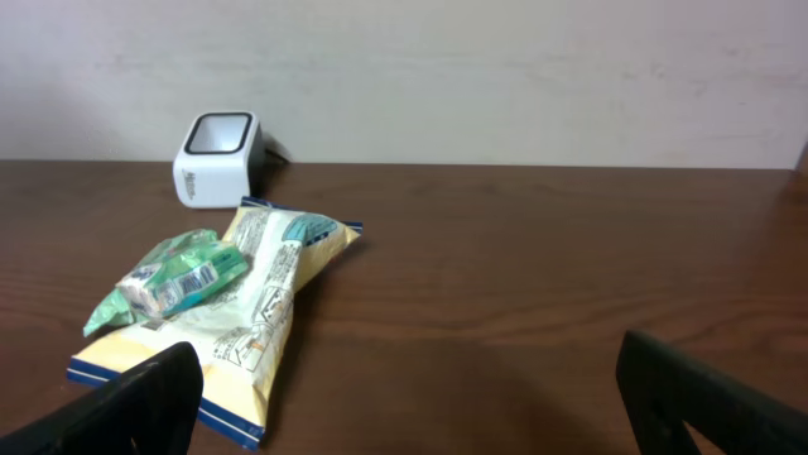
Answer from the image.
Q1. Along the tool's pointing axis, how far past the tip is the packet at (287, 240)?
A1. Looks like 22.0 centimetres.

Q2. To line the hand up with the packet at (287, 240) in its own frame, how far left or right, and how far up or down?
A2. Go 9.2 centimetres left and 7.5 centimetres down.

